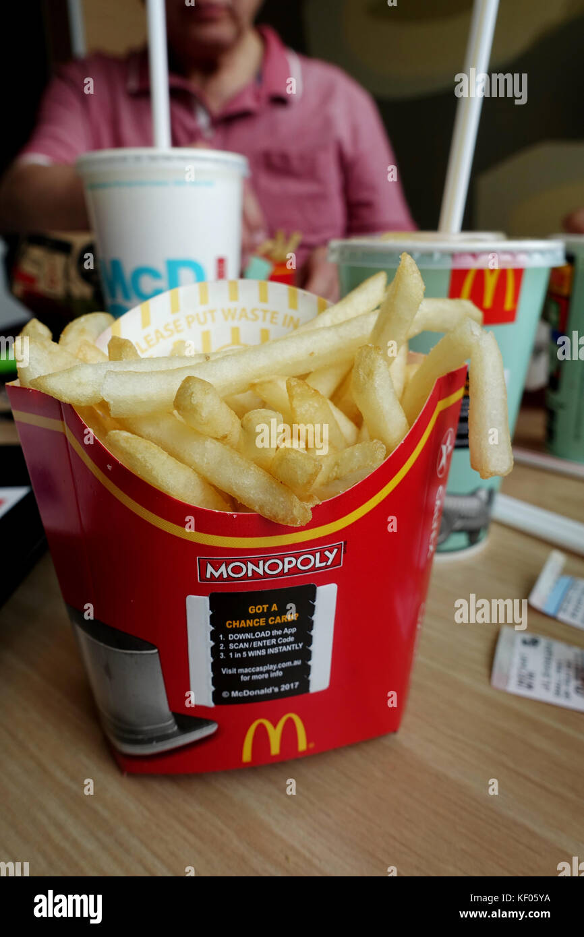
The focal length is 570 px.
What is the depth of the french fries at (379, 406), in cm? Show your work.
Edge pixels: (360, 349), (394, 449)
Actual size ≈ 2.3 cm
Size in pixels = √((394 − 360)² + (449 − 349)²) = 106 px
Distance = focal length × actual size / size in pixels = 570 × 2.3 / 106 = 12.4 cm
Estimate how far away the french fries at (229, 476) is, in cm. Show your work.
Edge pixels: (143, 416), (306, 523)
Actual size ≈ 4.1 cm
Size in pixels = √((306 − 143)² + (523 − 416)²) = 195 px
Distance = focal length × actual size / size in pixels = 570 × 4.1 / 195 = 12.0 cm
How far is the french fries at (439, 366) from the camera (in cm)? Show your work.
Edge pixels: (479, 324), (403, 409)
Actual size ≈ 2.8 cm
Size in pixels = √((479 − 403)² + (409 − 324)²) = 114 px
Distance = focal length × actual size / size in pixels = 570 × 2.8 / 114 = 14.0 cm
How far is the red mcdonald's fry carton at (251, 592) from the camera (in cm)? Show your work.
Edge pixels: (236, 279), (236, 770)
Actual size ≈ 12.0 cm
Size in pixels = 770 − 279 = 491 px
Distance = focal length × actual size / size in pixels = 570 × 12.0 / 491 = 13.9 cm
